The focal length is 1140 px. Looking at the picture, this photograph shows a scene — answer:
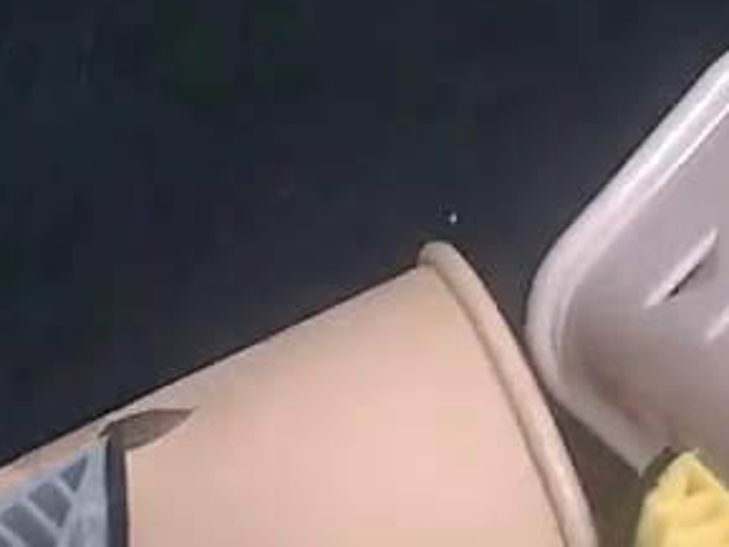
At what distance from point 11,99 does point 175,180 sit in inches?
0.98

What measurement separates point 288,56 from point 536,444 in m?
0.067

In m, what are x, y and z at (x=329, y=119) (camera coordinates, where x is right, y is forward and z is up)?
(-0.005, 0.164, 0.022)

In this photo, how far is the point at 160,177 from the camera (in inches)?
6.31

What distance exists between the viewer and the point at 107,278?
0.533ft

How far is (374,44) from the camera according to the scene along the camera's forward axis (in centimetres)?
16.3

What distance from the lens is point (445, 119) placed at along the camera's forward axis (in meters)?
0.168

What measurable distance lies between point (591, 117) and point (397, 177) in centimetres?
3.0

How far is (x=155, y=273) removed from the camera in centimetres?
16.4

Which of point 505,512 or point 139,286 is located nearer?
point 505,512

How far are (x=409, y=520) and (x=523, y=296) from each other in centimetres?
6.3

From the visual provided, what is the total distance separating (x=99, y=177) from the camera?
0.158 metres

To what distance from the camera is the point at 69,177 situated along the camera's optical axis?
0.515 ft

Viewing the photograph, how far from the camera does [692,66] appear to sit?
0.176m

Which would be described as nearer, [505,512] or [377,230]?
[505,512]

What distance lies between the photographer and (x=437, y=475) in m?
0.123

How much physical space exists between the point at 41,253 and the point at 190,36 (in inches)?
1.45

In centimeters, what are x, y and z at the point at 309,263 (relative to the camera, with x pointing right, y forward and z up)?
(-0.8, 16.9, 0.2)

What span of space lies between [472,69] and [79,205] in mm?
59

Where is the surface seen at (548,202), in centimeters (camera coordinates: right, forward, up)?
(2.7, 17.6, 1.0)
